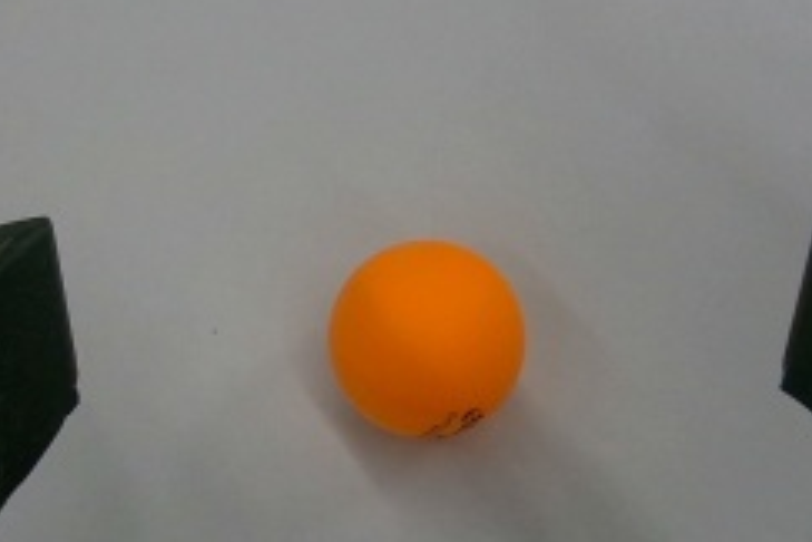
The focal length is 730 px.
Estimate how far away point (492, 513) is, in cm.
15.3
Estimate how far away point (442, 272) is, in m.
0.139
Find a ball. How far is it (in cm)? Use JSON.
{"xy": [426, 339], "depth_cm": 13.4}
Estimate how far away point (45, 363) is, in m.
0.084
